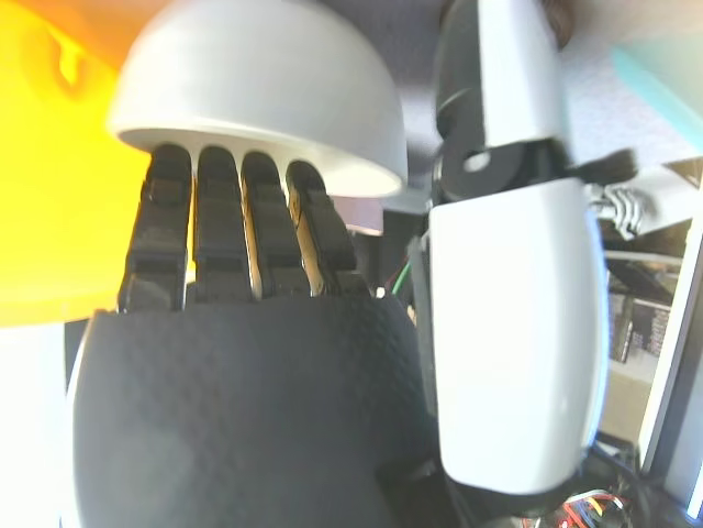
How far does the camera sit from the point at [653, 142]? No need to be exact. Tell me briefly.
=> 0.21 m.
What is the distance between the camera and the point at [76, 228]? No need to be exact. Tell me briefly.
=> Around 0.17 m.
Tell me how far into the scene the point at [687, 319] sits, measured from the camera. No need to be exact. Tell me briefly.
=> Around 0.38 m.
Say the depth of the point at [684, 328]. No need to be exact. Tell me briefly.
=> 0.38 m.
In terms of distance to the camera, which is greater: the point at [672, 42] or the point at [656, 173]? Tell me briefly.
=> That would be the point at [656, 173].
For this image, determine the depth of the point at [58, 165]. No need to be exact. Tell me briefly.
=> 0.16 m.
